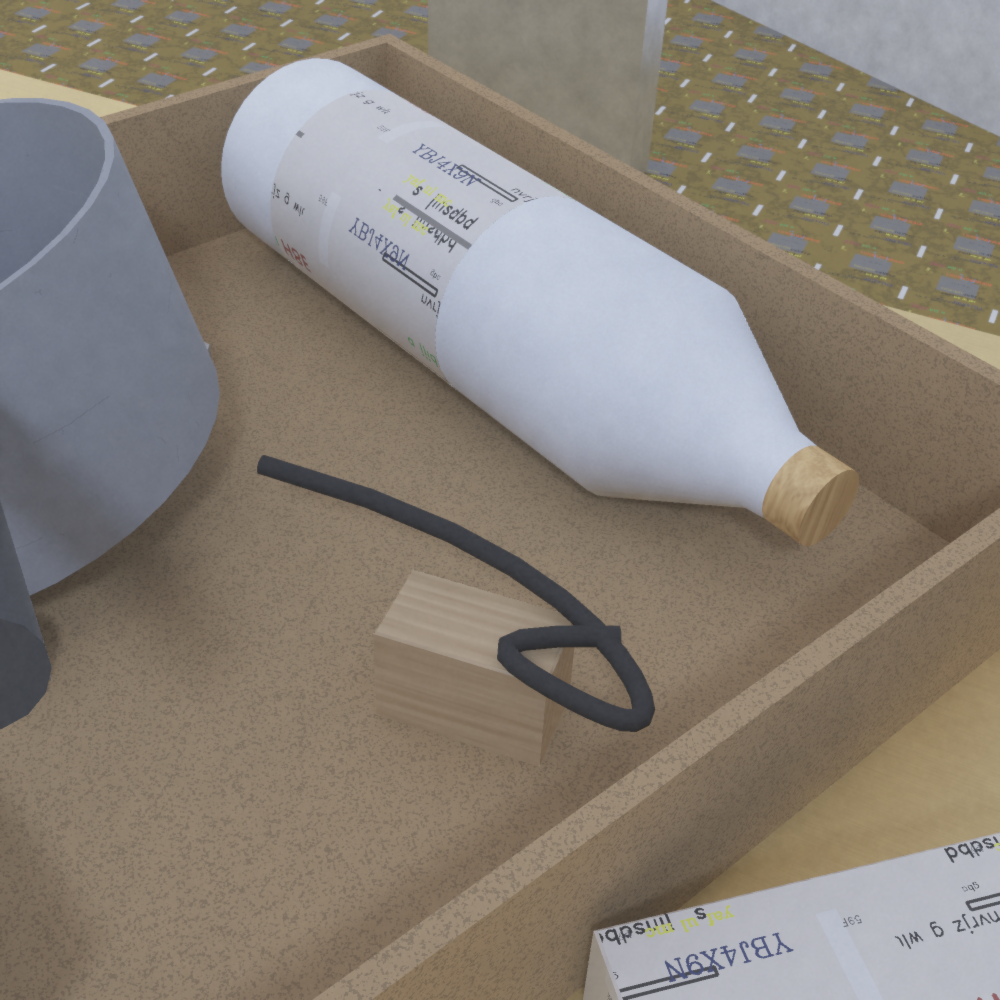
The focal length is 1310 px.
Can you tell how far the spot at [166, 157] is from the camera?
=> About 59.1 cm from the camera.
Can you tell how far the block seen at [463, 669] is from the camera?
=> About 38.9 cm from the camera.
Can you tell how far the bottle seen at [525, 301] is from the camera?
=> About 46.6 cm from the camera.
Can you tell how far the spot at [778, 234] is from the camera?
=> About 248.5 cm from the camera.
Can you tell how far the spot at [435, 324] is from the camera?
=> About 49.6 cm from the camera.
